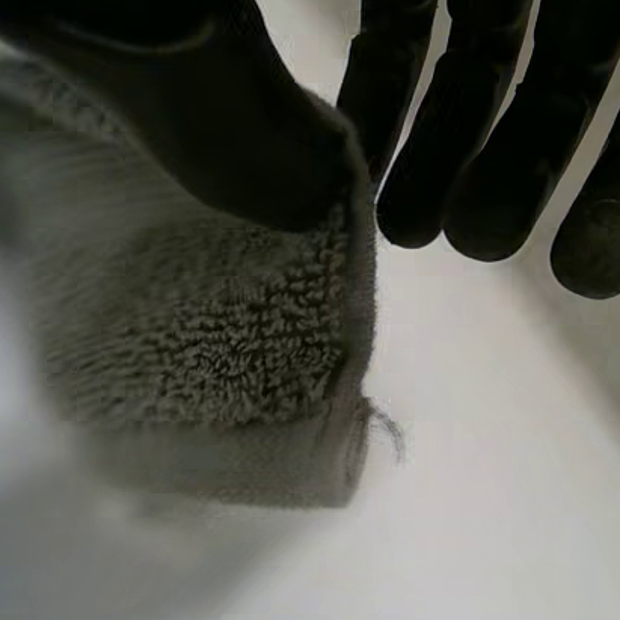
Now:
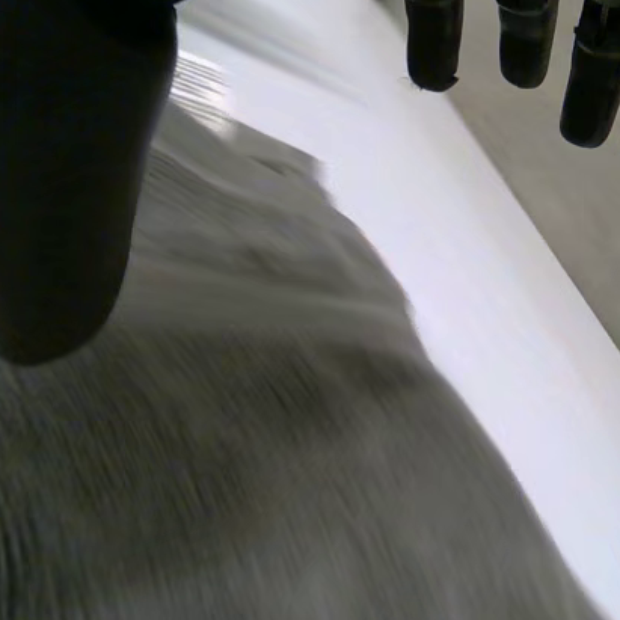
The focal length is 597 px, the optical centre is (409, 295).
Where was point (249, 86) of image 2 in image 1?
out of view
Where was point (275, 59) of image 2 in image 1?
out of view
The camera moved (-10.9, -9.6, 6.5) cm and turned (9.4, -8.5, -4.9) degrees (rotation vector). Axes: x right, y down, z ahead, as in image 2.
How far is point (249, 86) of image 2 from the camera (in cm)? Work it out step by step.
Match in image 1: out of view, so can't triangulate
Depth ≈ 39.6 cm
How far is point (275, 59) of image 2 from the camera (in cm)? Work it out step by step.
Match in image 1: out of view, so can't triangulate
Depth ≈ 45.4 cm
